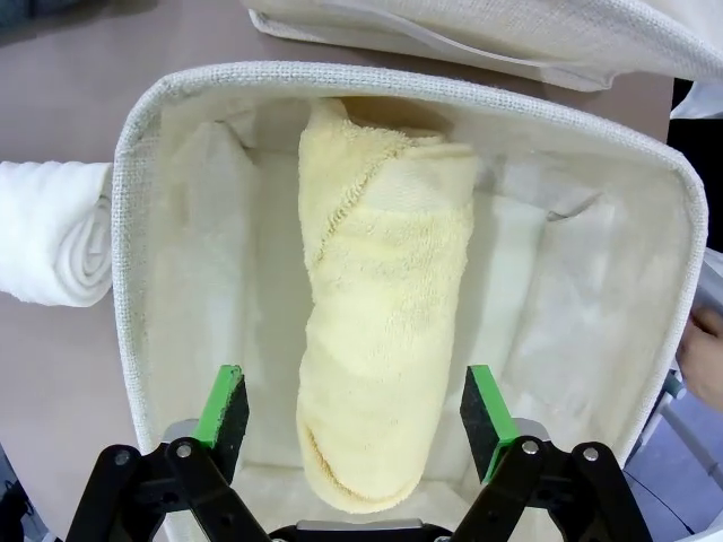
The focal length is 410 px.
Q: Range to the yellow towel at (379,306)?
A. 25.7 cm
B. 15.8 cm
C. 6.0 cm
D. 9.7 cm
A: B
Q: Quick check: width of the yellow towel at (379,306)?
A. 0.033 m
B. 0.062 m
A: B
